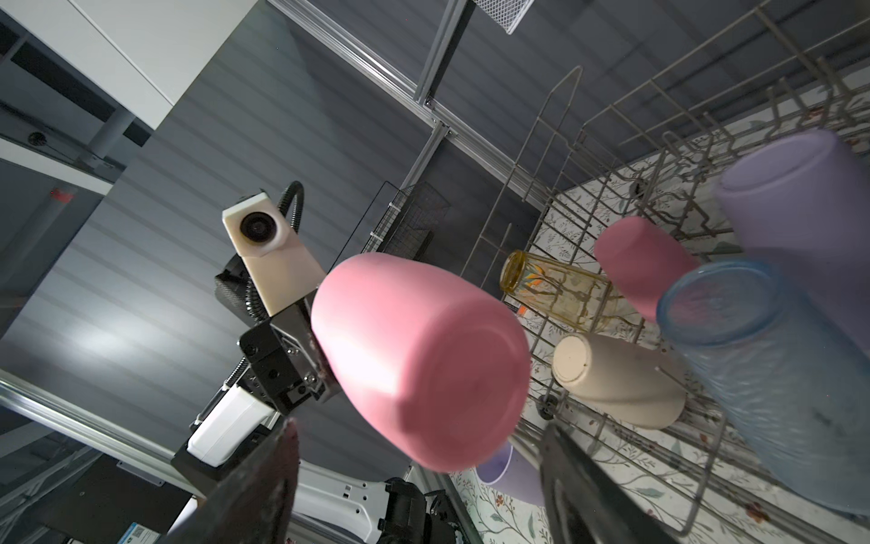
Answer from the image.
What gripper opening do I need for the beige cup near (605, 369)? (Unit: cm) about 6.8 cm
